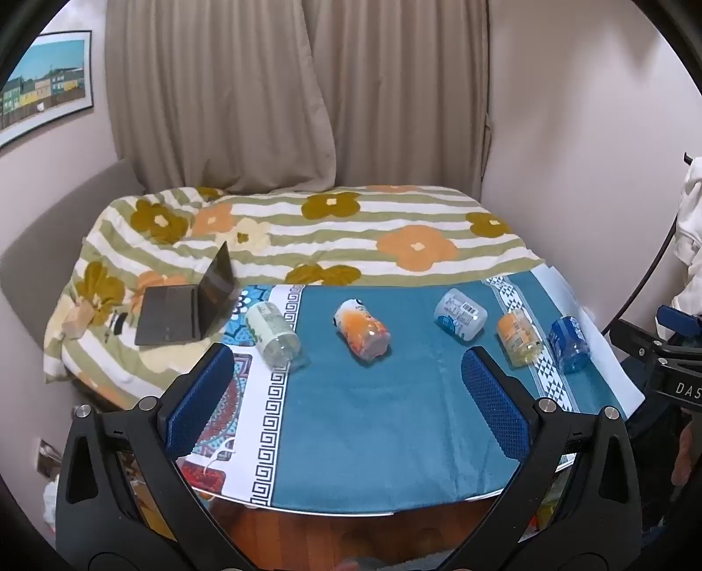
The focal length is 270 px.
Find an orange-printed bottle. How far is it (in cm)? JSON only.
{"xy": [367, 336], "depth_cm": 37.4}
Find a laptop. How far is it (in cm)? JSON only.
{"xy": [176, 314], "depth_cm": 71.1}
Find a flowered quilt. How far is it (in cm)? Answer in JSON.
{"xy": [369, 234], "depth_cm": 103.2}
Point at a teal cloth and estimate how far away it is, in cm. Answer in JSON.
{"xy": [393, 433], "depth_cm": 30.6}
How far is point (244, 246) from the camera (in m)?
1.01
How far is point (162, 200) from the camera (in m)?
1.14
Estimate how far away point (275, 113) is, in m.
1.19
